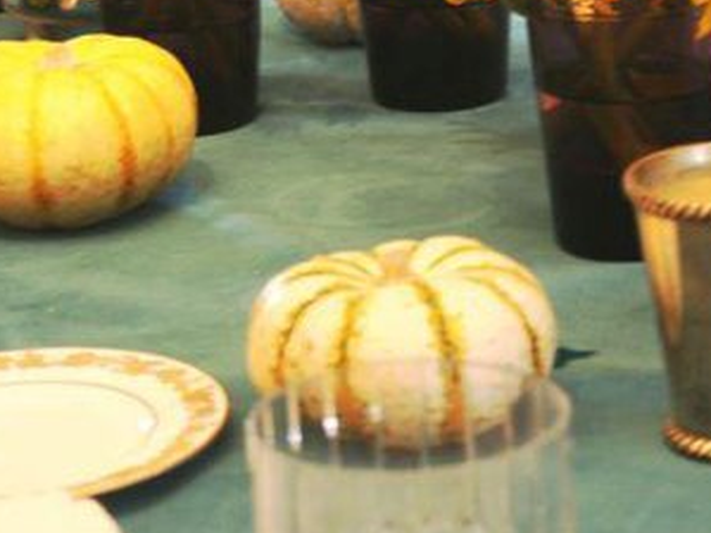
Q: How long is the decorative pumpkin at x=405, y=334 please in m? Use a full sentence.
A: The longest measurement of the decorative pumpkin at x=405, y=334 is around 0.11 m.
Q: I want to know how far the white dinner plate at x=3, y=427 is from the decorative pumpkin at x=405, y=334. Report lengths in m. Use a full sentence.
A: The straight-line distance between the white dinner plate at x=3, y=427 and the decorative pumpkin at x=405, y=334 is 0.17 m.
